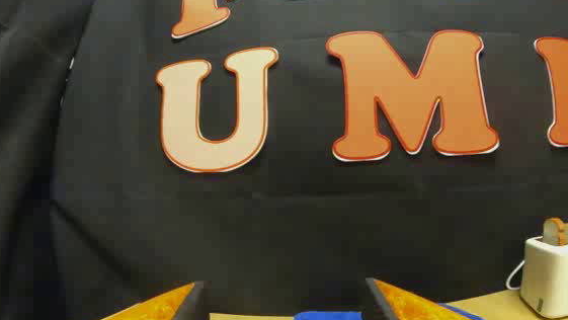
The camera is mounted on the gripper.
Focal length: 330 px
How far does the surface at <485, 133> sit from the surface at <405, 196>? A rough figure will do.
~228 millimeters

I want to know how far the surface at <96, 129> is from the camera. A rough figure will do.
~707 millimeters

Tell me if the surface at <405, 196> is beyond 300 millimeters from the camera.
Yes

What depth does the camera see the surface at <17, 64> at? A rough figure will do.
~576 millimeters

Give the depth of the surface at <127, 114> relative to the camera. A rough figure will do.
~727 millimeters

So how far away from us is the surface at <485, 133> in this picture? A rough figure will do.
~570 millimeters

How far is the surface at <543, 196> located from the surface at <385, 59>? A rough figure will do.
~485 millimeters

